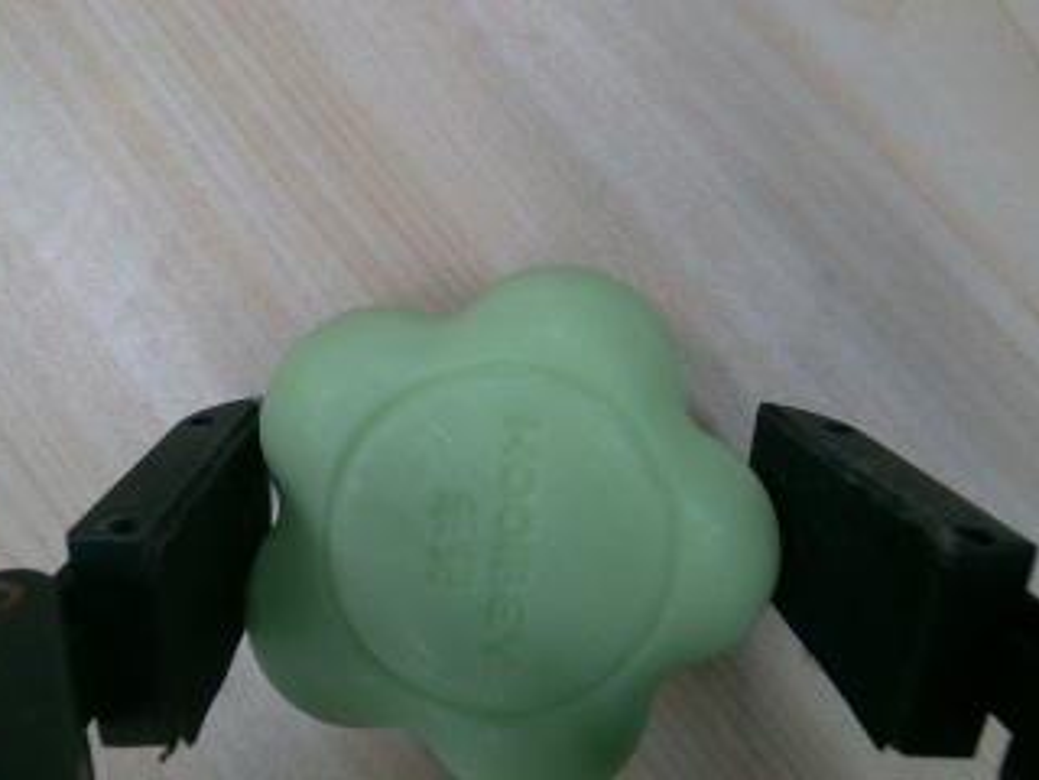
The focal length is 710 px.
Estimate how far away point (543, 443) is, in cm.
7.0
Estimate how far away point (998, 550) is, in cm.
6.1
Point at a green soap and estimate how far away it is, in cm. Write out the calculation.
Pixel: (517, 557)
Opposite edges: (280, 521), (774, 521)
Apparent span = 774 - 280 = 494 px
Actual span ~ 5.2 cm
Depth = focal length * actual span / apparent span = 710 * 5.2 / 494 = 7.5 cm
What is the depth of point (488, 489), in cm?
7.0
